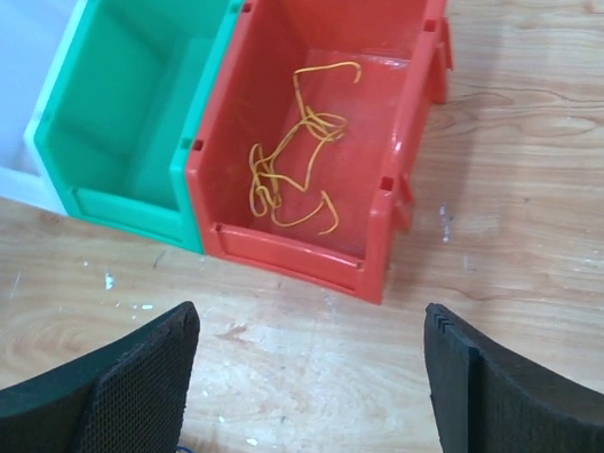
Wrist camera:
> I need the white plastic bin near (4, 42) at the green bin near (128, 88). Do I move it left or right in the picture?
right
> In relation to the green bin near (128, 88), is the red bin near (314, 23) right or left in the image?
right
> Would advancing the gripper 20 centimetres along its pointing direction carry the fingertips beyond the point level with the red bin near (314, 23)?
No.
